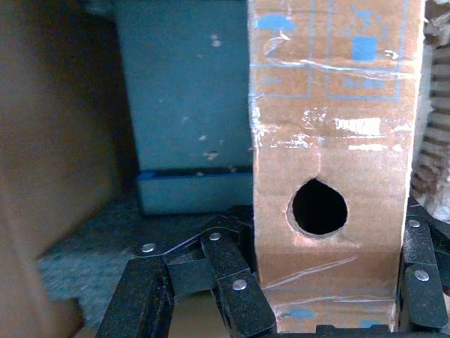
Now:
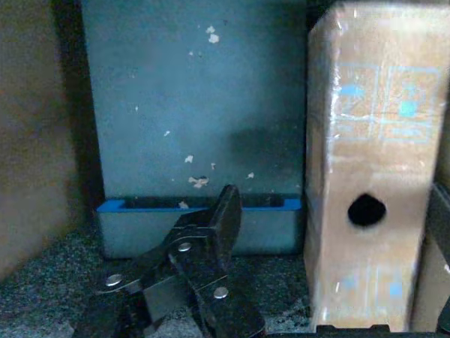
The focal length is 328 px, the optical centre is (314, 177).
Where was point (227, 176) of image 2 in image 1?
[233, 150]
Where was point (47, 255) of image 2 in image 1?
[102, 214]
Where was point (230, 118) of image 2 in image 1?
[232, 104]
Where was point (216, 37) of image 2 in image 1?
[218, 42]
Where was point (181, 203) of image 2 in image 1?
[198, 172]
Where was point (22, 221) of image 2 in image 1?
[83, 189]
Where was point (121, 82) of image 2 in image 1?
[148, 80]
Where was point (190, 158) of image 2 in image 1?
[203, 137]
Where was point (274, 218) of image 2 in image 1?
hidden
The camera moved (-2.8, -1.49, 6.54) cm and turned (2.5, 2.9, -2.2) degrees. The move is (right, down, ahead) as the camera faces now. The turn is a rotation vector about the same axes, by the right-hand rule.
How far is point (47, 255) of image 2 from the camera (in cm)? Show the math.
Match in image 1: (102, 214)
Lens distortion: small
Without the rotation = (102, 214) rotated by (-2.5, -2.9, 2.2) degrees = (75, 221)
Parallax in y = 221 - 255 = -34 px
Pixels from centre = 221 - 177 = 44 px
Depth = (focal length * move down - pixels from centre * move ahead) / parallax = (328 * (-1.49) - 44 * 6.54) / (-34) = (-488.72 - 287.76) / (-34) = -776.48 / (-34) = 22.8 cm
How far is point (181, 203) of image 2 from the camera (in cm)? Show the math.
Match in image 1: (198, 172)
Lens distortion: small
Without the rotation = (198, 172) rotated by (-2.5, -2.9, 2.2) degrees = (179, 181)
Parallax in y = 181 - 203 = -22 px
Pixels from centre = 181 - 177 = 4 px
Depth = (focal length * move down - pixels from centre * move ahead) / parallax = (328 * (-1.49) - 4 * 6.54) / (-22) = (-488.72 - 26.16) / (-22) = -514.88 / (-22) = 23.4 cm
